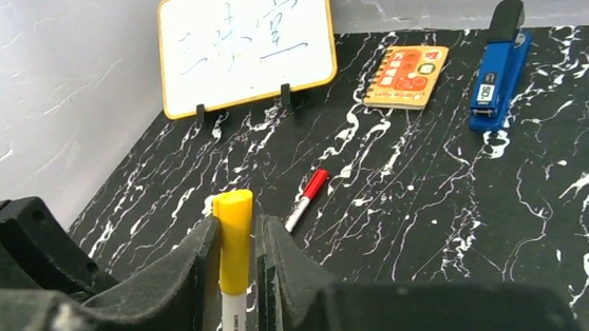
Query: Does the yellow cap at (233,205) fall short of being as far from the camera as the red cap at (320,177)?
Result: yes
Query: Stretching a string straight from the camera to each, which of the red cap at (320,177) or the yellow cap at (233,205) needs less string?
Result: the yellow cap
